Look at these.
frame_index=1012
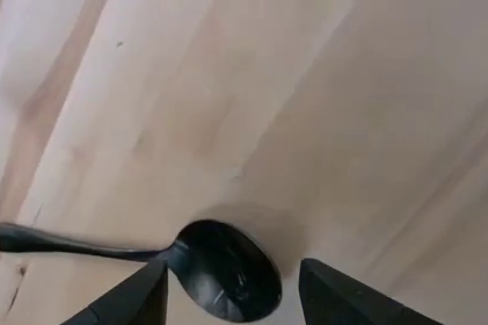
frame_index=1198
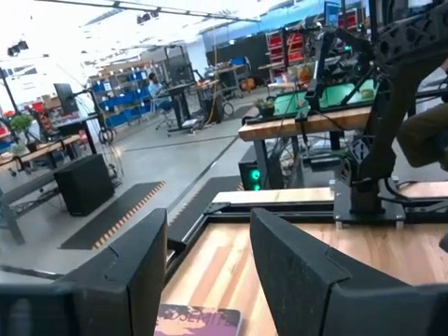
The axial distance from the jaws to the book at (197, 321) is 0.279m.
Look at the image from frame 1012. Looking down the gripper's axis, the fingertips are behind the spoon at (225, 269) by 0.028m.
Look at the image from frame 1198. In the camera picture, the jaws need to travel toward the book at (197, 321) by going down.
